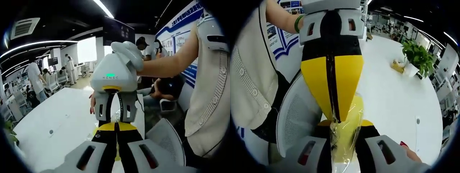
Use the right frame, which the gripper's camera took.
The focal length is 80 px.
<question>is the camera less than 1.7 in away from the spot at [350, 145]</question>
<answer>No</answer>
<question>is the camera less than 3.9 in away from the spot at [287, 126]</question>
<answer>No</answer>
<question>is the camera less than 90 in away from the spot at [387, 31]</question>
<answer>No</answer>
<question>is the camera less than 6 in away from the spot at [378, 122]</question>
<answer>No</answer>
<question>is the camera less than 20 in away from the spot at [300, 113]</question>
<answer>Yes</answer>
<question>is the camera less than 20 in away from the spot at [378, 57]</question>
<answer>No</answer>
